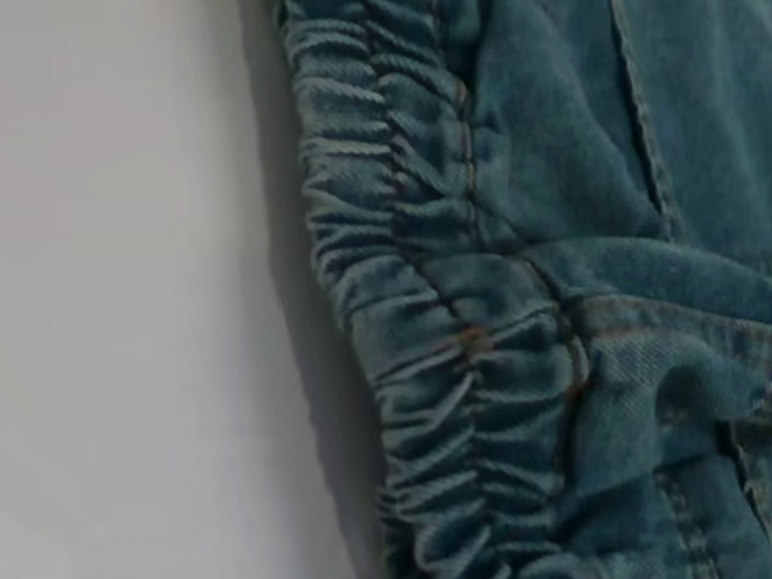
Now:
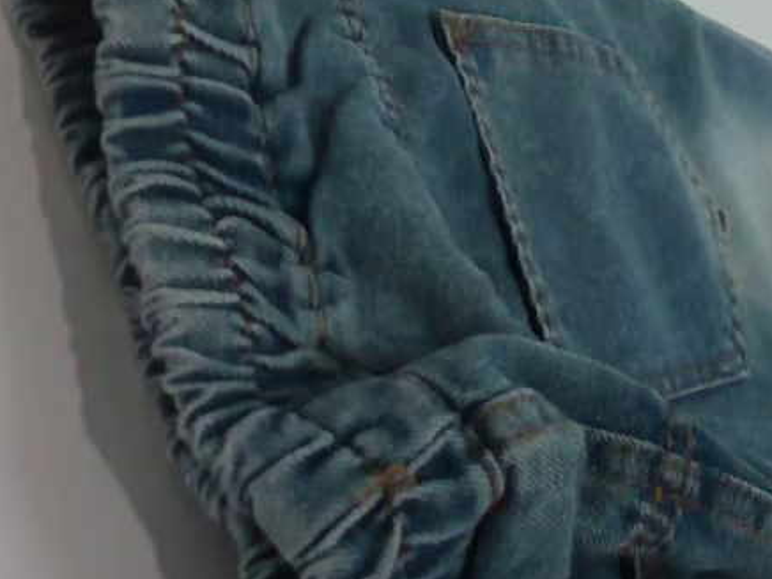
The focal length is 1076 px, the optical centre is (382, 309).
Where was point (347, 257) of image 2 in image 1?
[505, 116]
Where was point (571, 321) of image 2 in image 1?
[684, 201]
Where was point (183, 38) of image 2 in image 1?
out of view
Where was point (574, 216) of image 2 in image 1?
[691, 102]
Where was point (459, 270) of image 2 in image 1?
[600, 139]
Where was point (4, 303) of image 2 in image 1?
[216, 137]
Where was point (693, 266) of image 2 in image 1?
out of view
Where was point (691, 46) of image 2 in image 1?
out of view
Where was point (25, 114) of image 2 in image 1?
out of view
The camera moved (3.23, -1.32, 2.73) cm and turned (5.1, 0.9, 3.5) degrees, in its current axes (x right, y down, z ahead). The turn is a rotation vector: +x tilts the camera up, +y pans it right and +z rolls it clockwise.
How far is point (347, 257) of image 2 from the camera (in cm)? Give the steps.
Match in image 1: (505, 116)
Lens distortion: small
Without the rotation = (505, 116) rotated by (-5.1, -0.9, -3.5) degrees = (478, 207)
Disparity in x = 478 − 347 = 131 px
Pixels from centre = 478 − 382 = 96 px
Depth = (focal length × move right − pixels from centre × move ahead) / disparity = (1076 × 3.23 − 96 × 2.73) / 131 = (3475.48 − 262.08) / 131 = 3213.4 / 131 = 24.5 cm
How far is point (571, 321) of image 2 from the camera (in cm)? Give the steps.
Match in image 1: (684, 201)
Lens distortion: small
Without the rotation = (684, 201) rotated by (-5.1, -0.9, -3.5) degrees = (660, 280)
Disparity in x = 660 − 571 = 89 px
Pixels from centre = 660 − 382 = 278 px
Depth = (focal length × move right − pixels from centre × move ahead) / disparity = (1076 × 3.23 − 278 × 2.73) / 89 = (3475.48 − 758.94) / 89 = 2716.54 / 89 = 30.5 cm
